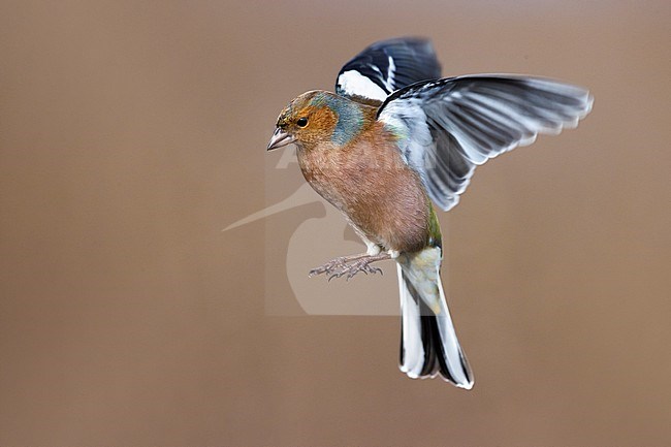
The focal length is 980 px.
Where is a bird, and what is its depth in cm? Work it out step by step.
Position in the image: (413, 170)
Opposite edges: (401, 369), (428, 40)
Apparent size = √((428 − 401)² + (369 − 40)²) = 330 px
Actual size ≈ 15.0 cm
Distance from the camera = focal length × actual size / apparent size = 980 × 15.0 / 330 = 44.5 cm
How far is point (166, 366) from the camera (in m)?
0.503
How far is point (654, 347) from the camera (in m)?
0.496
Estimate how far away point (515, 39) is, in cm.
48.4
